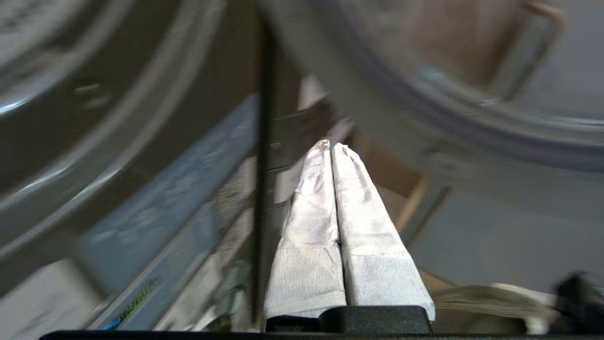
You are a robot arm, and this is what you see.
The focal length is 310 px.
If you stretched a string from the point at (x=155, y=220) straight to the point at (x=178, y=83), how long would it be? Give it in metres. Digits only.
0.162
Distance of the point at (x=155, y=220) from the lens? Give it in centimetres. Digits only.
36.8
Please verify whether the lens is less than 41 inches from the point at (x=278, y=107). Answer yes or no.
yes
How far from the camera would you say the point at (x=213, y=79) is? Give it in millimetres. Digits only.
401
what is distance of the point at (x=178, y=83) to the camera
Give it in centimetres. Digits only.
34.4
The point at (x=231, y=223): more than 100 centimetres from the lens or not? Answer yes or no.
no
